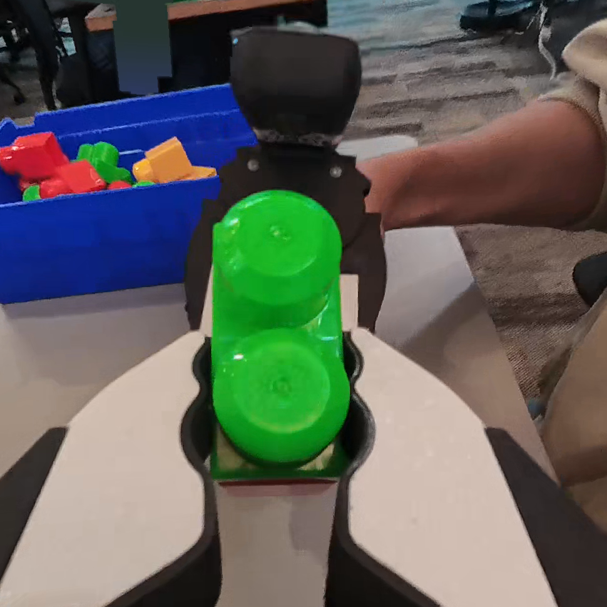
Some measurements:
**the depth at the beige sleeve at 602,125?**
39.2 centimeters, roughly.

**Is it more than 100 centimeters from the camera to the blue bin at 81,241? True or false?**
false

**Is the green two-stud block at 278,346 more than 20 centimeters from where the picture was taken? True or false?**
false

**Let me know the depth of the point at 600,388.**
Close to 33.2 centimeters.

